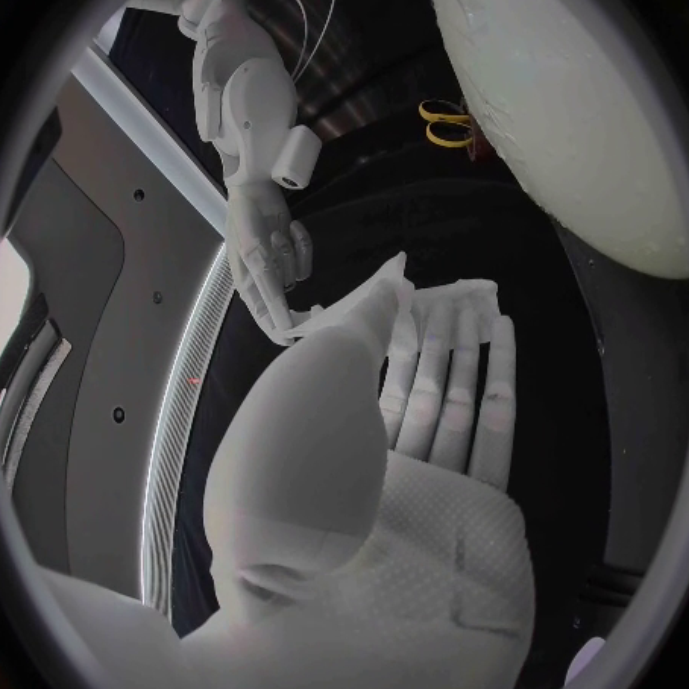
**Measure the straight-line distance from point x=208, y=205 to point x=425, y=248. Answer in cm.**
around 140.0 cm

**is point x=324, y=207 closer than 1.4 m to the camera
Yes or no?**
yes

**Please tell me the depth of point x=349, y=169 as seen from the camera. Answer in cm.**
around 104.7 cm

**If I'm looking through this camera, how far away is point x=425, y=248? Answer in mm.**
around 669 mm

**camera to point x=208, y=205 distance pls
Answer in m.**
around 1.130 m

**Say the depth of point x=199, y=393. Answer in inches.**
around 46.6 in

